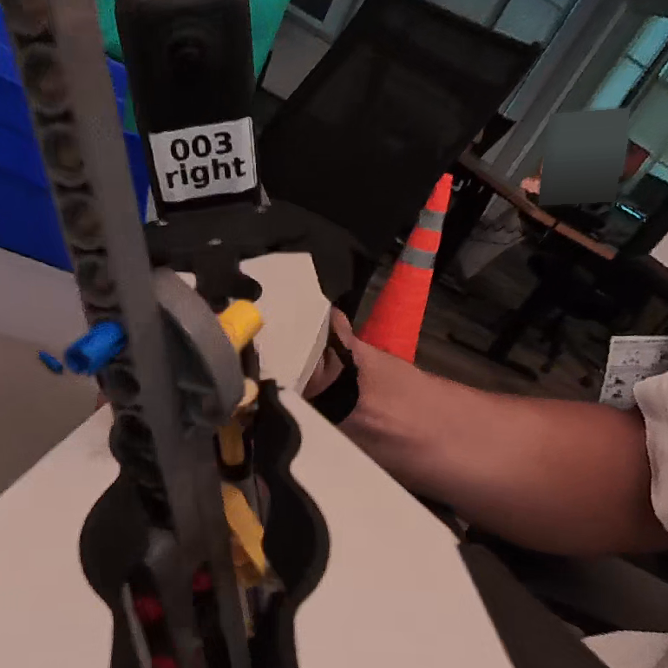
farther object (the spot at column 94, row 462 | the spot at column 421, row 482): the spot at column 421, row 482
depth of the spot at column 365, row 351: 393 millimeters
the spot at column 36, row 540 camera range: 86 millimeters
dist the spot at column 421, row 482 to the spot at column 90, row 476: 335 millimeters
